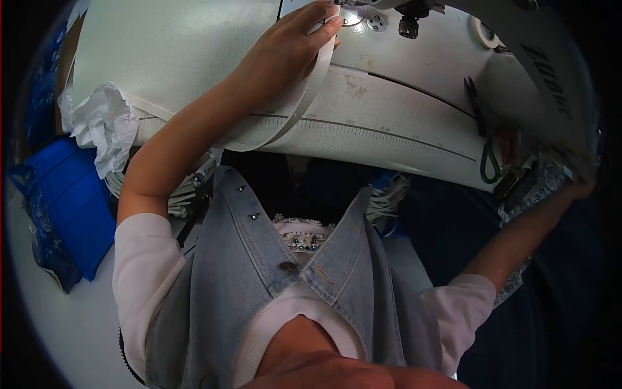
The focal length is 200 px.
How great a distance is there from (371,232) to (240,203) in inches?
8.32

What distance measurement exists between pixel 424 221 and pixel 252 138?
93.1 centimetres

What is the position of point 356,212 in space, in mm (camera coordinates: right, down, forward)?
(67, 25, 287)

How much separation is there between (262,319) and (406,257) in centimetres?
111.4

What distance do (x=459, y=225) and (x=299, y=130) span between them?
2.676 feet

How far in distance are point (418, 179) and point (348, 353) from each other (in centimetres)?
92.2

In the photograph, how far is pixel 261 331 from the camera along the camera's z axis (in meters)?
0.163

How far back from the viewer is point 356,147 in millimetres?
253

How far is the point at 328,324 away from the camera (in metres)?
0.183

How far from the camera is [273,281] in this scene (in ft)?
0.639

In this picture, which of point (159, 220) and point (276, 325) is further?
point (159, 220)

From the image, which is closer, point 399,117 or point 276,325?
point 276,325

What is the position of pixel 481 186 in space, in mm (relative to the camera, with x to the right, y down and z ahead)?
(342, -18, 287)

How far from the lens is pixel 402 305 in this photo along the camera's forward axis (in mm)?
195

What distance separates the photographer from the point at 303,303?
0.207 m

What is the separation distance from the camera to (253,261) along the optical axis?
0.207 m

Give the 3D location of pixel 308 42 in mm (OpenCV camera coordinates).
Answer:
(-2, -134, 138)

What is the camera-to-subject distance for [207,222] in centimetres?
26.5

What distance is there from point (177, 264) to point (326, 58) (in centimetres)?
27.3

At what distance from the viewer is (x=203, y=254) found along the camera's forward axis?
20.4 cm
